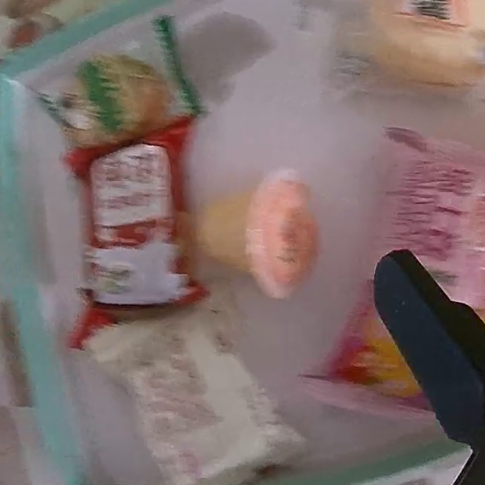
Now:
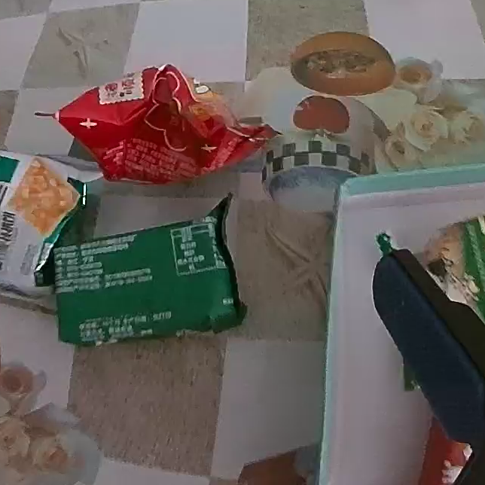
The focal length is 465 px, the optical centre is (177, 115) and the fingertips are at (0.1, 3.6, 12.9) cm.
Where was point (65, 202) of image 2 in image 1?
out of view
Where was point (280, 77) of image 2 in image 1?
out of view
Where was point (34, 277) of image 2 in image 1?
out of view
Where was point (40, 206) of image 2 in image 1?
out of view
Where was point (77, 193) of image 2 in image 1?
out of view
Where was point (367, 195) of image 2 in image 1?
[22, 74]
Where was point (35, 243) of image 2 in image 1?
out of view
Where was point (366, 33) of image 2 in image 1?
out of view
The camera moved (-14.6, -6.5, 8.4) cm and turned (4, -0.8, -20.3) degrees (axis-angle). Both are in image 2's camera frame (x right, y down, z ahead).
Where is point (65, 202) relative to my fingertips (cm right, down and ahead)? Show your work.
Match in image 1: out of view, so can't triangulate
Depth by eye ≈ 20.1 cm
Right of the camera ≈ -5.0 cm
Down from the camera ≈ 3.9 cm
From the fingertips = (right, down, depth) - fingertips = (-5.0, 3.9, 20.1) - (0.1, 3.6, 12.9) = (-5.1, 0.3, 7.2) cm
Between the fingers? no
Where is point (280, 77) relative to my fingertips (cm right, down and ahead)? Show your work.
Match in image 1: out of view, so can't triangulate
Depth by eye ≈ 23.1 cm
Right of the camera = (x - centre x) × depth / focal length = (280 - 177) × 23.1 / 465 = 5.1 cm
Down from the camera = (y - centre y) × depth / focal length = (77 - 115) × 23.1 / 465 = -1.9 cm
From the fingertips = (right, down, depth) - fingertips = (5.1, -1.9, 23.1) - (0.1, 3.6, 12.9) = (5.0, -5.5, 10.2) cm
Between the fingers? no
